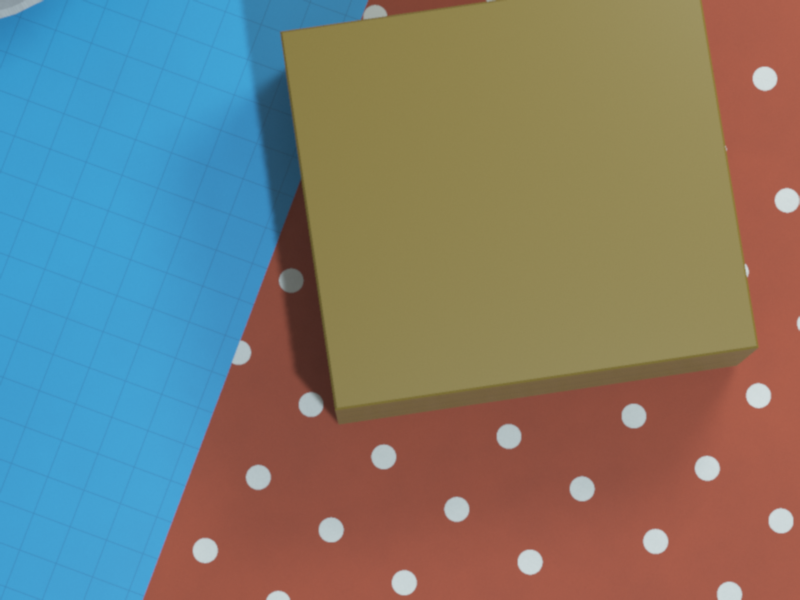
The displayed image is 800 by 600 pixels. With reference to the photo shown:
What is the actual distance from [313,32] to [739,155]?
183 mm

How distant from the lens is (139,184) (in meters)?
1.11

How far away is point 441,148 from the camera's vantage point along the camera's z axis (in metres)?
1.05

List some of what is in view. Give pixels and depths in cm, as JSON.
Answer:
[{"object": "box", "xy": [516, 201], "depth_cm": 104.5}]

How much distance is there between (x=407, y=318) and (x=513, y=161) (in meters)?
0.07

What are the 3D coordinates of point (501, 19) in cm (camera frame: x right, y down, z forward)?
(3.8, -10.4, 105.4)

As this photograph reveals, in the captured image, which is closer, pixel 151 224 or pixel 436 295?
pixel 436 295

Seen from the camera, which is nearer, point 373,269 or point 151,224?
point 373,269

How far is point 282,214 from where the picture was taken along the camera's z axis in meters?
1.11

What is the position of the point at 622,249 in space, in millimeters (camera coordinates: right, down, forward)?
(82, -19, 1043)

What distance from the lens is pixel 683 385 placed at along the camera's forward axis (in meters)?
1.11

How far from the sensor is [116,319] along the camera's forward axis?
110.8 centimetres

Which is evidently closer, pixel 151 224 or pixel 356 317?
pixel 356 317

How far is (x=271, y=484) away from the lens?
3.612ft

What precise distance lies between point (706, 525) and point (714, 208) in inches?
5.22

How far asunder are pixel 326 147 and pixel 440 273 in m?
0.06

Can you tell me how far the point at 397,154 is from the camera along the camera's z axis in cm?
104.7

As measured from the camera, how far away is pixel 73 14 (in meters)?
1.12
